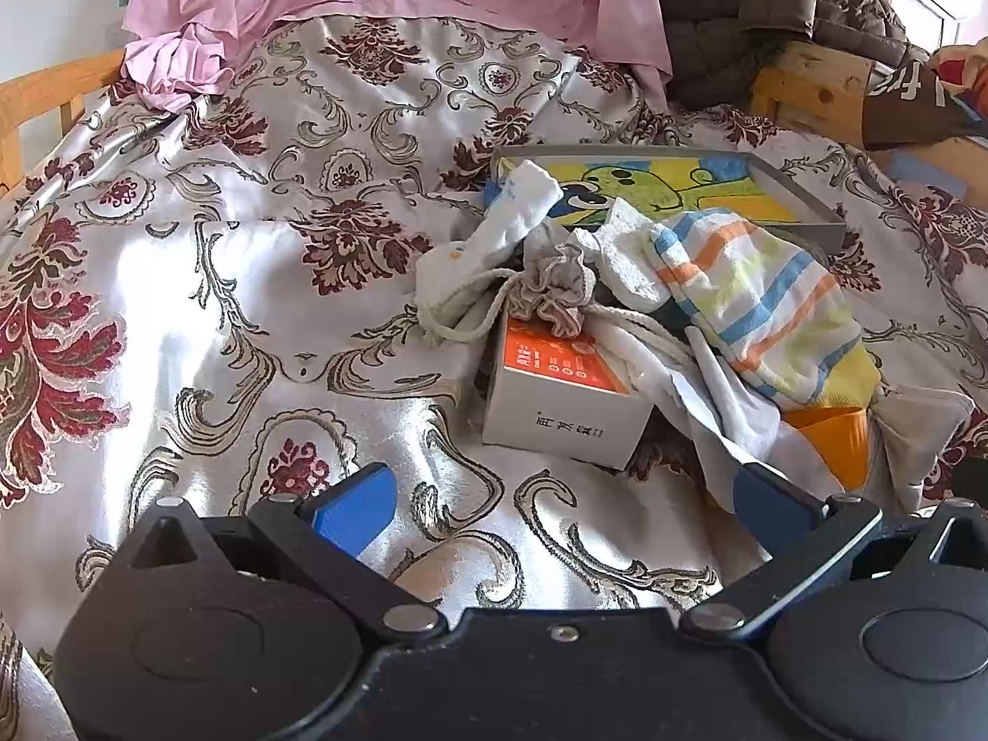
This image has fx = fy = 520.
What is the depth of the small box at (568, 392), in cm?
25.2
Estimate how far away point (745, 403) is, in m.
0.264
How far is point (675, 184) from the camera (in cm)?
63.0
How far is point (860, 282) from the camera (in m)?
0.481
